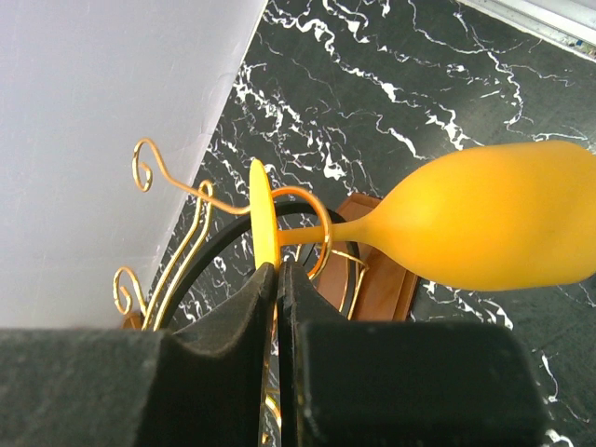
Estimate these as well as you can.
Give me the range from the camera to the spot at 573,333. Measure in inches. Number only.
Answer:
12.6
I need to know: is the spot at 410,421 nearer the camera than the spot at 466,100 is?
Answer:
Yes.
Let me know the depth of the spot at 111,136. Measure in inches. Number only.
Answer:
25.0
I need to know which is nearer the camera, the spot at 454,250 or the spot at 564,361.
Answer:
spot at 454,250
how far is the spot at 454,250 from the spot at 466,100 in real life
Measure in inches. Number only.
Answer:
10.9
